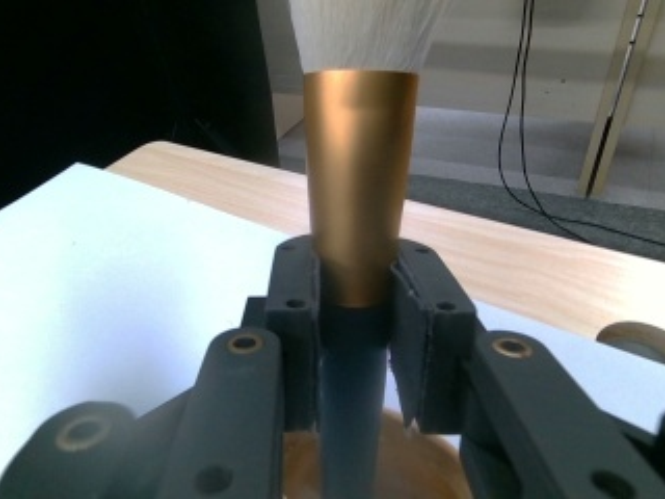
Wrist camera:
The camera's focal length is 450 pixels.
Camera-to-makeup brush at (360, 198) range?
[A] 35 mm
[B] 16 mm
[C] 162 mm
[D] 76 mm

[D]

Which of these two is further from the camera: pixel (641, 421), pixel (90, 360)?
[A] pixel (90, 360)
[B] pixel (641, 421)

[A]

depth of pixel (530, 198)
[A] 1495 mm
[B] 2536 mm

[A]

